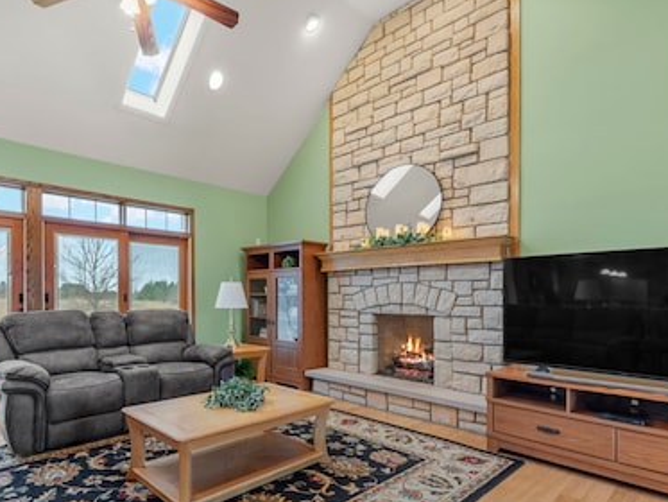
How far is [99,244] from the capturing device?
14.4 feet

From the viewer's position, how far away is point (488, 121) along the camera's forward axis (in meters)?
4.10

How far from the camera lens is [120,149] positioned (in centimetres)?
440

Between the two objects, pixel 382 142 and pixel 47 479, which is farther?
pixel 382 142

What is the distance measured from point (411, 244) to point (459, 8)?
86.3 inches

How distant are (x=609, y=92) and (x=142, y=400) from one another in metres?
4.22

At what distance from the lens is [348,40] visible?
5.06 m

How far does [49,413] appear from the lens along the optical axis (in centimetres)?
256

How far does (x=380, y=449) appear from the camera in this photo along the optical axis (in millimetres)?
3033

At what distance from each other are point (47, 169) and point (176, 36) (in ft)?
6.00

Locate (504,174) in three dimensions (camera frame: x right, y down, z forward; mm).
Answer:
(1371, -611, 3978)

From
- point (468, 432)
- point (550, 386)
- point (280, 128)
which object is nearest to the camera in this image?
point (550, 386)

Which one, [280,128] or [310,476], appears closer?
[310,476]

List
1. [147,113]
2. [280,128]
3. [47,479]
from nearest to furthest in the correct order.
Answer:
1. [47,479]
2. [147,113]
3. [280,128]

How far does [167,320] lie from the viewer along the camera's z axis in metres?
4.10

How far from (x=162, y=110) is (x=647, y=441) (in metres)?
4.76

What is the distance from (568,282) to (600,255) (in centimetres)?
24

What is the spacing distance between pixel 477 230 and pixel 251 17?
2870 millimetres

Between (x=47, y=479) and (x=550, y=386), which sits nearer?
(x=47, y=479)

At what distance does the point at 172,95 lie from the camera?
4.33m

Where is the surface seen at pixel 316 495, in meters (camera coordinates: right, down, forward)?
(-0.11, 1.36, 2.25)

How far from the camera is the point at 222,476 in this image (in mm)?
2188

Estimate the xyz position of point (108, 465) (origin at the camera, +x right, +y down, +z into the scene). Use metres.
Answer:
(-1.47, 1.39, 2.43)
